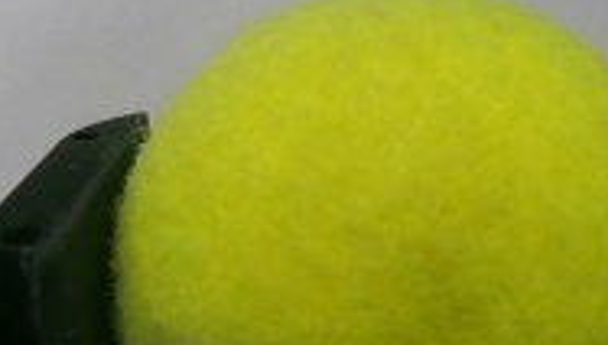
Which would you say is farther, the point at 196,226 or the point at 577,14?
the point at 577,14

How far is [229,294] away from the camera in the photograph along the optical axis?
0.228ft

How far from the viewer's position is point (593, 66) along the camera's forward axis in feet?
0.254

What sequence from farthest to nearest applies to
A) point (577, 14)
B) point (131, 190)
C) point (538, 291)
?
point (577, 14)
point (131, 190)
point (538, 291)

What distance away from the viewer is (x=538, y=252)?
0.064m

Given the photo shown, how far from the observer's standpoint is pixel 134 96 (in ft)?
0.746

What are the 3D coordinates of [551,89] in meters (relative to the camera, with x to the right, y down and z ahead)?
(0.025, -0.008, 0.072)

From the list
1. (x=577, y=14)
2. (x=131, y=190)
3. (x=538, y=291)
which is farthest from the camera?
(x=577, y=14)

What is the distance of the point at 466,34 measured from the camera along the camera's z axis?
0.247 ft

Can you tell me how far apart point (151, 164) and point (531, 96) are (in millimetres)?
43

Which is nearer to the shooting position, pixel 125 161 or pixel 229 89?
pixel 229 89

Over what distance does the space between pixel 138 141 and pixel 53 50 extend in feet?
0.483

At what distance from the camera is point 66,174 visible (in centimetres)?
9.3

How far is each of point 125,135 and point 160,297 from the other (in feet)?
0.118

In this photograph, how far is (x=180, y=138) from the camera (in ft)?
0.258

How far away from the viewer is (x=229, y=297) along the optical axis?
0.069 m

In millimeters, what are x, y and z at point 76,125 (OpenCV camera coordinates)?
(-70, -14, 222)

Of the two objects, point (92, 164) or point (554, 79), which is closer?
point (554, 79)

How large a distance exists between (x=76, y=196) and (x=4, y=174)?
14.1 centimetres

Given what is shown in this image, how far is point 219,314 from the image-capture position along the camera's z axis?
0.229 feet

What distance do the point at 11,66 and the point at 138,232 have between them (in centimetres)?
17.4

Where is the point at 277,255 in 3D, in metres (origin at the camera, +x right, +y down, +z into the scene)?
(-0.002, 0.008, 0.068)
